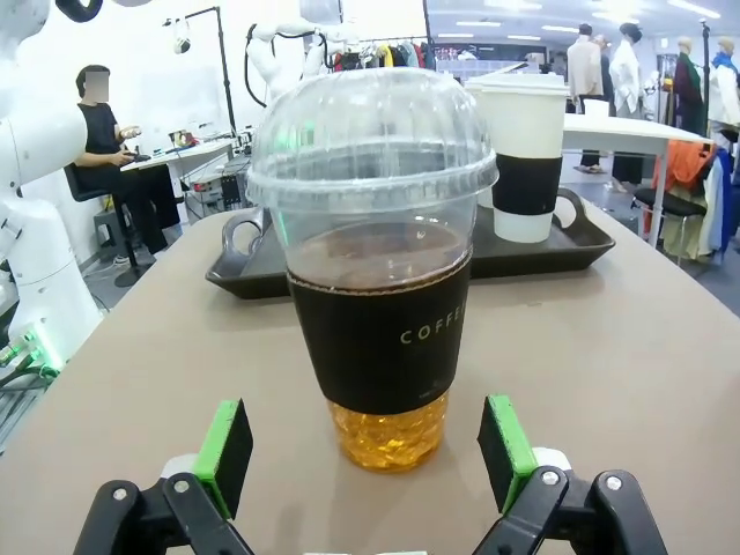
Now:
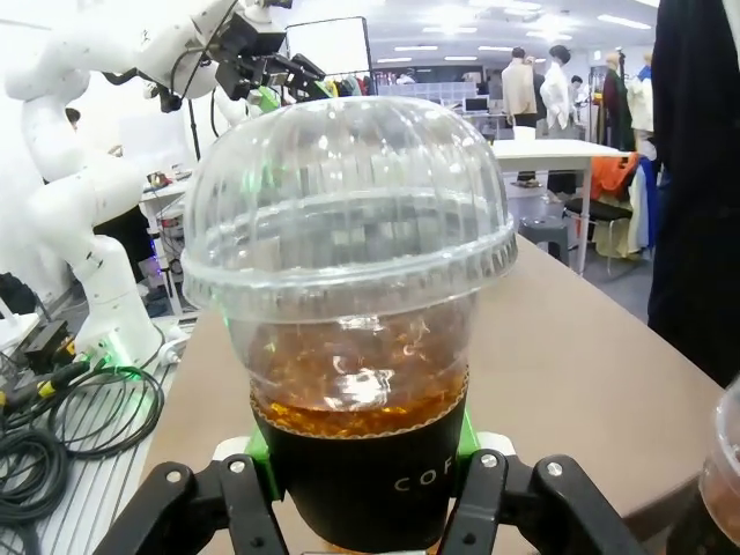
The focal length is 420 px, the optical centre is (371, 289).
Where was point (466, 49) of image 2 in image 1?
[530, 27]
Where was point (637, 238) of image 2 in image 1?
[709, 239]
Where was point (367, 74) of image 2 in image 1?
[424, 41]
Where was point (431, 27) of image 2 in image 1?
[495, 1]
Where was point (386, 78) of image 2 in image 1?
[447, 53]
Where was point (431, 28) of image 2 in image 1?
[495, 2]
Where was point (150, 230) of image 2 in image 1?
[176, 194]
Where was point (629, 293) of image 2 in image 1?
hidden
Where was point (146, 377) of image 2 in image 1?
hidden
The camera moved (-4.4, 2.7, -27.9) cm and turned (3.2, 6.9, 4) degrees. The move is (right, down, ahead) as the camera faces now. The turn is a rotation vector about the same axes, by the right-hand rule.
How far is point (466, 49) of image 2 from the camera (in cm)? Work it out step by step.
Same point in image 1: (530, 27)
Lens distortion: too large to triangulate
Depth ≈ 510.9 cm
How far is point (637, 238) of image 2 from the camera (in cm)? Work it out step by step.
Same point in image 1: (709, 239)
Lens distortion: too large to triangulate
Depth ≈ 256.0 cm
